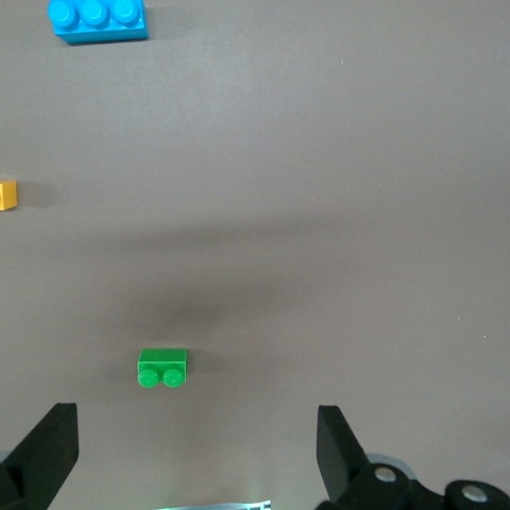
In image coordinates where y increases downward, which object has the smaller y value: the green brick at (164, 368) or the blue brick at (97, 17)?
the blue brick

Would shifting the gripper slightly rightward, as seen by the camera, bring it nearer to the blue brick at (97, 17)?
no

